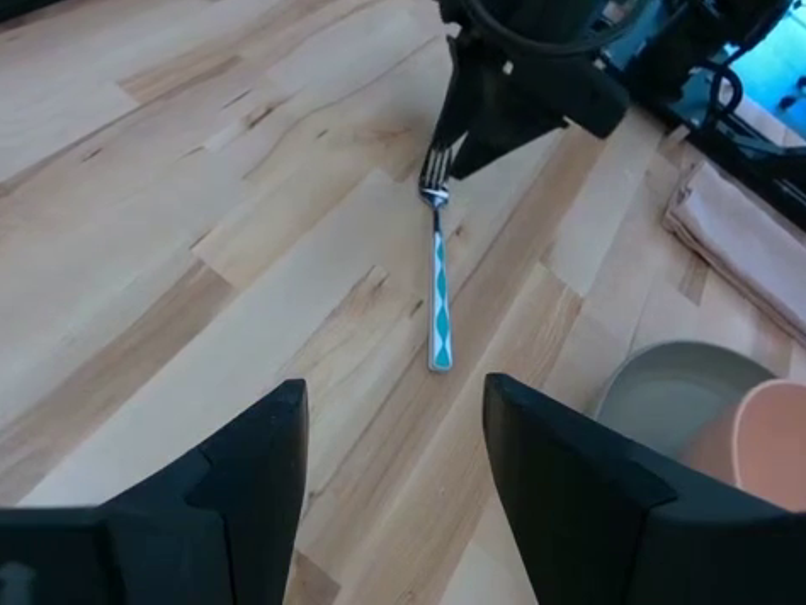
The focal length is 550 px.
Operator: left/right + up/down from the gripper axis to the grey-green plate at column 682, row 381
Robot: 220 mm right, then 119 mm down
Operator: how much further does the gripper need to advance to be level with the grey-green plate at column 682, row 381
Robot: Roughly 235 mm
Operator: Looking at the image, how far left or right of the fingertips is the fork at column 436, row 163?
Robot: 58 mm right
